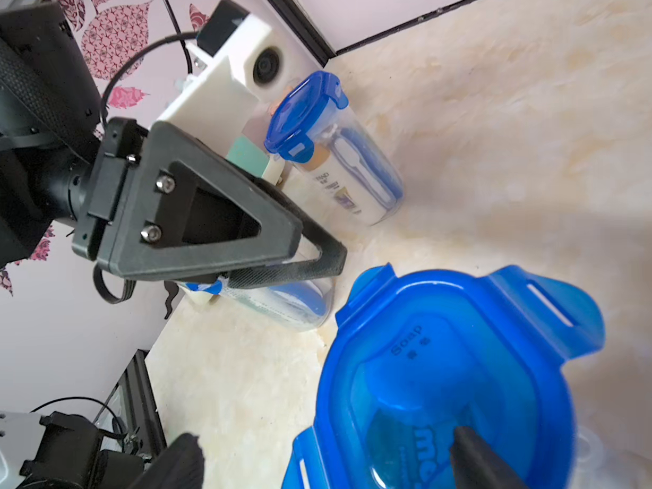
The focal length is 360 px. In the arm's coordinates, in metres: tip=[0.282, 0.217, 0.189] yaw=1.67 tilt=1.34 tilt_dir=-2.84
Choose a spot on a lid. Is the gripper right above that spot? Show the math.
Lid: pixel (453, 347)
Spot straight below the gripper: (400, 484)
Gap right in the image ≈ 0.029 m
Gap up in the image ≈ 0.035 m
Image right, in the arm's axes = (cos(yaw), sin(yaw)) = (cos(1.67), sin(1.67)) = (-0.099, 0.995)
Image up, in the arm's axes = (-sin(yaw), cos(yaw)) = (-0.995, -0.099)
Move = gap right × image right + gap up × image up = 0.029 × (-0.099, 0.995) + 0.035 × (-0.995, -0.099) = (-0.038, 0.025) m
Goal = tip + move = (0.282, 0.217) + (-0.038, 0.025) = (0.244, 0.242) m
Length of the move = √((-0.038)² + 0.025²) = 0.045 m
Lined up (within 0.02 m)? 0.045 ≥ 0.02, so no
